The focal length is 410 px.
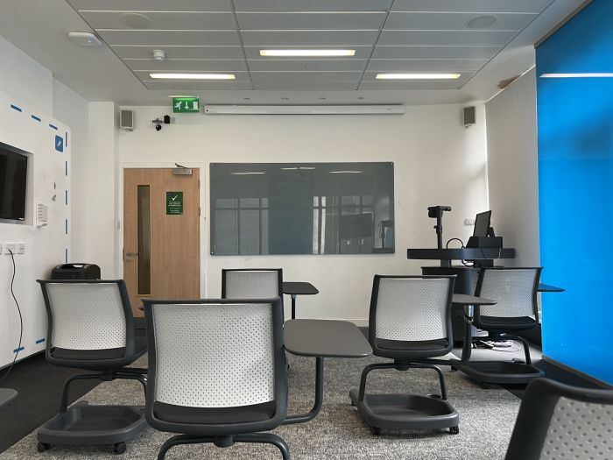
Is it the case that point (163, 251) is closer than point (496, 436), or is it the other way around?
point (496, 436)

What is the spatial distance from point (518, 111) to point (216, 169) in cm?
396

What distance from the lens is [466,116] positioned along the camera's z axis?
18.9 feet

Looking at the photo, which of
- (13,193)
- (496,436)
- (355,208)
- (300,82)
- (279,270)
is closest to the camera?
(496,436)

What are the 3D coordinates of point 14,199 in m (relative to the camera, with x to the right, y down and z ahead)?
(-2.66, -0.28, 3.70)

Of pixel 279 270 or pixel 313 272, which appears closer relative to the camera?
pixel 279 270

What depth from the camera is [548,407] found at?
62 centimetres

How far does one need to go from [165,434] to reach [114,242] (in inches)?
153

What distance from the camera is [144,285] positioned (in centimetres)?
571

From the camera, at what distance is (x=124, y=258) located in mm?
5703

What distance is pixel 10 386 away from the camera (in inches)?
131

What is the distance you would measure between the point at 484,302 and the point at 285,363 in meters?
1.35

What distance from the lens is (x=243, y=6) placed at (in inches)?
130

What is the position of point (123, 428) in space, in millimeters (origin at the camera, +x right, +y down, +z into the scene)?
(-943, 1026, 2096)

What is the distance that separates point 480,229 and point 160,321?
13.2ft

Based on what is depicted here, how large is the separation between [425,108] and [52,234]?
5.02m

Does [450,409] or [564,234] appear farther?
[564,234]

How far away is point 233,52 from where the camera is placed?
4.13 metres

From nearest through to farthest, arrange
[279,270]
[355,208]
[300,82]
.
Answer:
1. [279,270]
2. [300,82]
3. [355,208]

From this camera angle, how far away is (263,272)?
3027mm

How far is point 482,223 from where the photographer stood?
457 cm

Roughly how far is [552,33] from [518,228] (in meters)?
2.10

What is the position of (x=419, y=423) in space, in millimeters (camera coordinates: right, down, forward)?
(619, 1065, 2234)
